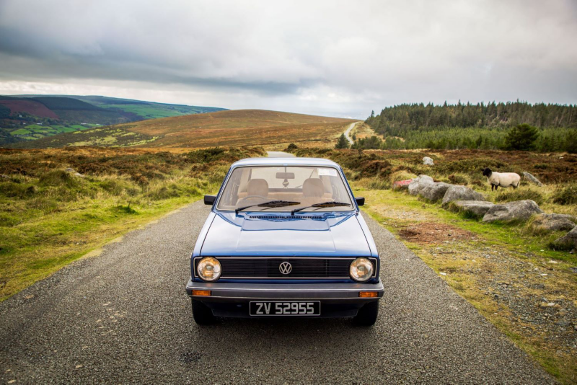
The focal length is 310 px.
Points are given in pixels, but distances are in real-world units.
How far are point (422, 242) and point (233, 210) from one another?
15.1 ft

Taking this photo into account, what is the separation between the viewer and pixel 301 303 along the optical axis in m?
2.84

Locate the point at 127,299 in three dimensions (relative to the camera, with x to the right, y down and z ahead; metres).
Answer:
(-2.07, 1.38, 4.02)

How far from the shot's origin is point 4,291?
4191 millimetres

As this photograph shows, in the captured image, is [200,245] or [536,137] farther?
[536,137]

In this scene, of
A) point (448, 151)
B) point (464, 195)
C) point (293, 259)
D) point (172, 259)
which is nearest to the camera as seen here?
point (293, 259)

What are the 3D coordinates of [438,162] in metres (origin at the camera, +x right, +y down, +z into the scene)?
(12.79, -2.56, 26.69)

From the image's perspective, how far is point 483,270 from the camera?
16.6 feet

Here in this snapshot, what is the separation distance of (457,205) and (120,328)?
9.01m

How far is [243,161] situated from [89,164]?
17892 mm

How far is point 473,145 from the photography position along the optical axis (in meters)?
56.9

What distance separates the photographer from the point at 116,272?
16.2ft

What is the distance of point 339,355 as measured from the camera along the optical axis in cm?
294

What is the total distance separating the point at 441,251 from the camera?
612 centimetres

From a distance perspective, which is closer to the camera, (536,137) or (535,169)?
(535,169)

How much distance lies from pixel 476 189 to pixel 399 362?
13.2 meters

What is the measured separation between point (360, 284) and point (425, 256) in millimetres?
3453

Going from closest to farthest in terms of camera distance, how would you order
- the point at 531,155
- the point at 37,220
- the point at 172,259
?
1. the point at 172,259
2. the point at 37,220
3. the point at 531,155

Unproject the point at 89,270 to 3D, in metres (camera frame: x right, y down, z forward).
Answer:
(-3.18, 1.25, 4.97)

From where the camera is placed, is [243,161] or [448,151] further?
[448,151]

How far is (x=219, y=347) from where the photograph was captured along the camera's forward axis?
304 cm

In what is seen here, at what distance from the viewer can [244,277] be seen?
9.63 feet

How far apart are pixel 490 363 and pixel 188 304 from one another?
326 centimetres
